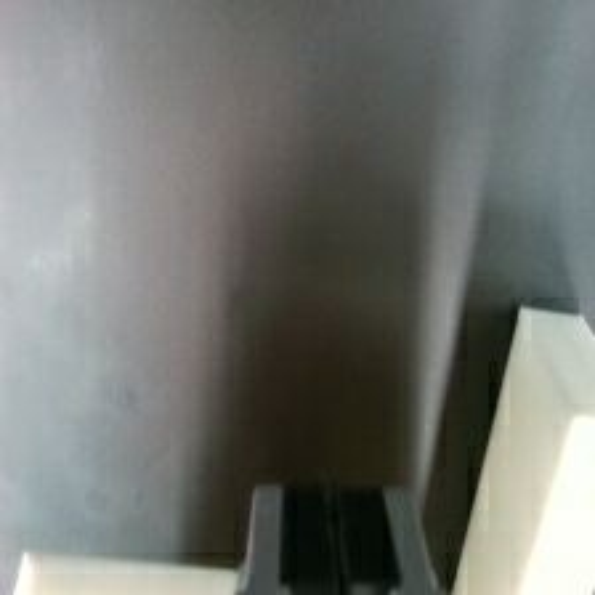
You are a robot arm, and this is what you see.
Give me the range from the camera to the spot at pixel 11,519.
It's 5.9 in away.
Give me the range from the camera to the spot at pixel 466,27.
It's 4.2 in away.
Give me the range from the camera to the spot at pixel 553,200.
It's 4.7 in away.
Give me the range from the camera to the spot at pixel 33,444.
It's 5.5 in away.
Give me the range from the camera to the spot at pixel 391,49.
It's 4.2 in away.
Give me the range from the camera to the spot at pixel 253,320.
It's 5.1 in away.
